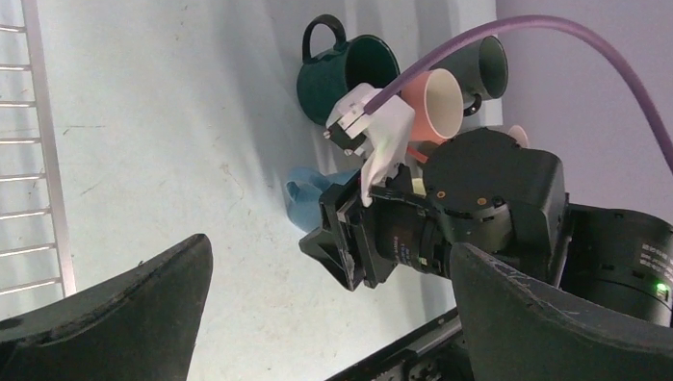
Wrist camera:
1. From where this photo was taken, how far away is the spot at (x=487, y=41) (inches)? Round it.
24
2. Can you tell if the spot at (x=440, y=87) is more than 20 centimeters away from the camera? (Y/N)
Y.
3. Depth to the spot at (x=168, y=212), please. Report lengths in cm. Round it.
37
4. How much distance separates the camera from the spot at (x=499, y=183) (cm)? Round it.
21
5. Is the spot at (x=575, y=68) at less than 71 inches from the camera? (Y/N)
Y.
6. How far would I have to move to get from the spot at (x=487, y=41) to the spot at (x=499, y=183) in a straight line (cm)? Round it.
47
